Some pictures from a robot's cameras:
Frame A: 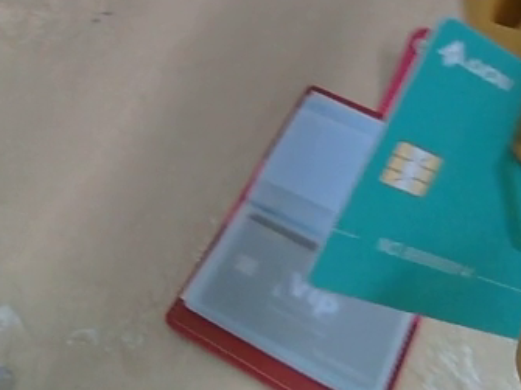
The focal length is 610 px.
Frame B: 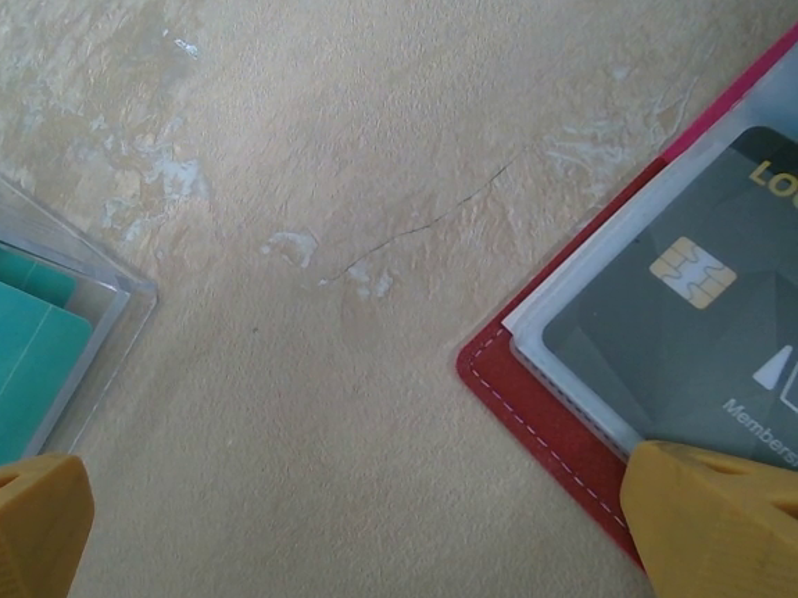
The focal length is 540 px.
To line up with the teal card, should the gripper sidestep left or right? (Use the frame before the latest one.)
right

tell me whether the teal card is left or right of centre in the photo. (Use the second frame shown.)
left

